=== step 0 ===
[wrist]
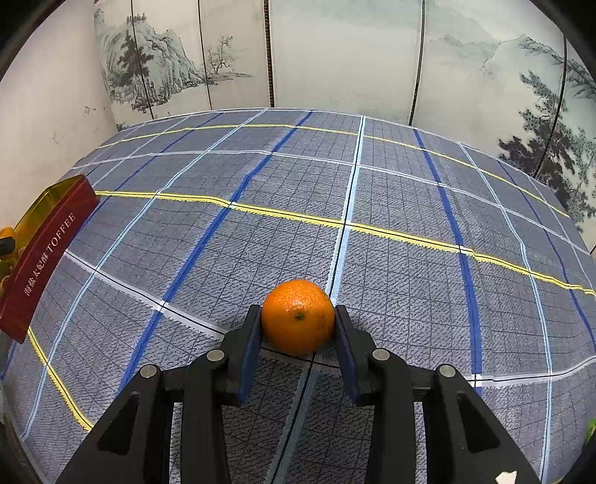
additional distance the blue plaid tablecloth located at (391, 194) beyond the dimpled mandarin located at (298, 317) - 108 mm
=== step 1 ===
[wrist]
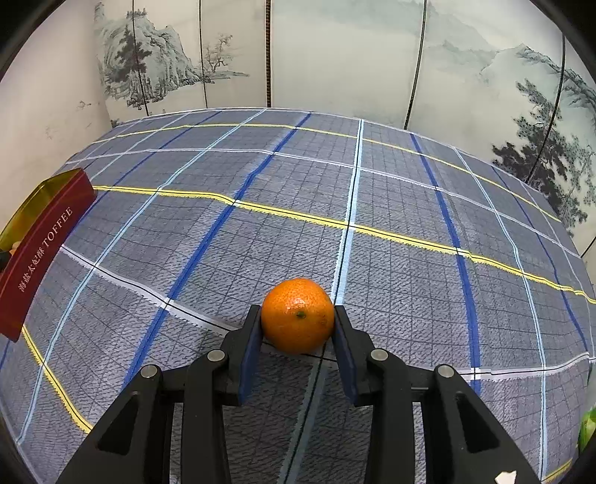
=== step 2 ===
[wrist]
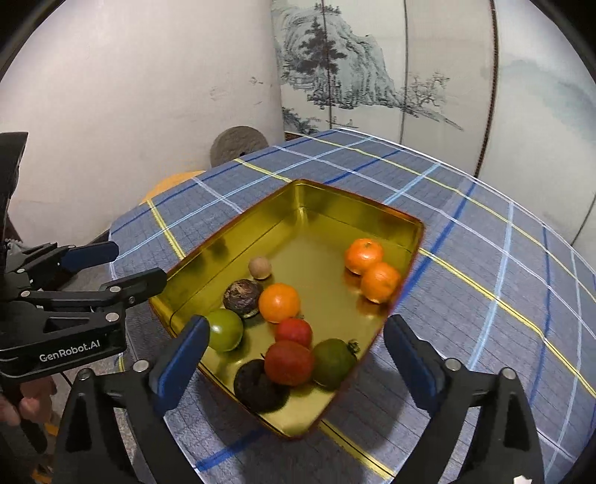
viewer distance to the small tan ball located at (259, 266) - 227 mm
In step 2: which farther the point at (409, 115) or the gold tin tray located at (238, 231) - the point at (409, 115)
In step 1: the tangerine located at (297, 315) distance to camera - 101 mm
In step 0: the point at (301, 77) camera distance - 613 mm
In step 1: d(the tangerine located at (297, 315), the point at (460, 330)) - 117 mm
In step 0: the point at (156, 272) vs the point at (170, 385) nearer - the point at (170, 385)
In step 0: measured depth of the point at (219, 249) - 167 mm
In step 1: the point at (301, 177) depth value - 233 mm
